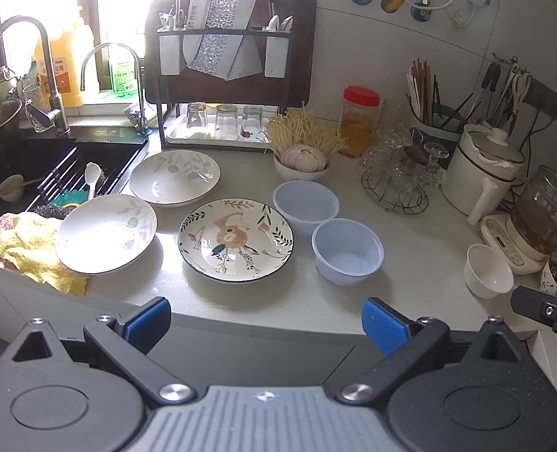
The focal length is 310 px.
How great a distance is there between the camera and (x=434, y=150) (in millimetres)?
601

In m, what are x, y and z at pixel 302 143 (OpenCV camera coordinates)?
(0.049, -0.169, 0.617)

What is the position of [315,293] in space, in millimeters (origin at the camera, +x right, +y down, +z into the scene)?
(57, 102, 463)

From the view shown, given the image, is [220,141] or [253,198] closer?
[253,198]

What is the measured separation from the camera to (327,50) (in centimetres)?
67.9

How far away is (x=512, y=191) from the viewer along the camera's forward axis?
0.782m

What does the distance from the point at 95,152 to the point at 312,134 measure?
58.7 cm

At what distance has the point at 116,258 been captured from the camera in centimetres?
45.2

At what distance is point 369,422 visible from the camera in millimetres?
49

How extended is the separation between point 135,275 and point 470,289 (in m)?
0.587

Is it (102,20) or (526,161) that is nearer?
(102,20)

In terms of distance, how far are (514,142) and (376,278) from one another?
772 millimetres

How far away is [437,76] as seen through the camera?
0.684 m

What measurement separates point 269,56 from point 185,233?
39.5cm

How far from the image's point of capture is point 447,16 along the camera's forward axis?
0.562 m

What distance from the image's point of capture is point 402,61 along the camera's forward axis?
67.3cm

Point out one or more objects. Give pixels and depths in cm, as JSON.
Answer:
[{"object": "white bowl", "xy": [489, 270], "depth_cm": 51.8}]

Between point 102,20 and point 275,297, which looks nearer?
point 275,297
